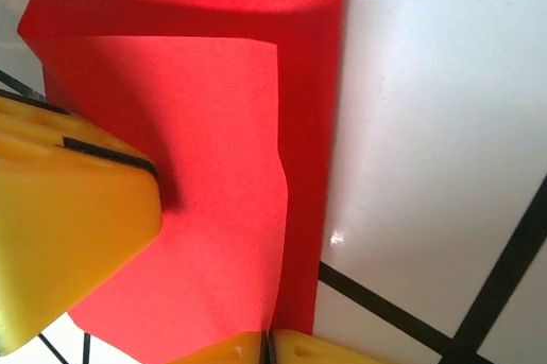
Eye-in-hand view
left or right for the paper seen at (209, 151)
From what I can see, left.
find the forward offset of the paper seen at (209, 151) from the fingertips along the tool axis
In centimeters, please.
1.7 cm from the fingertips.
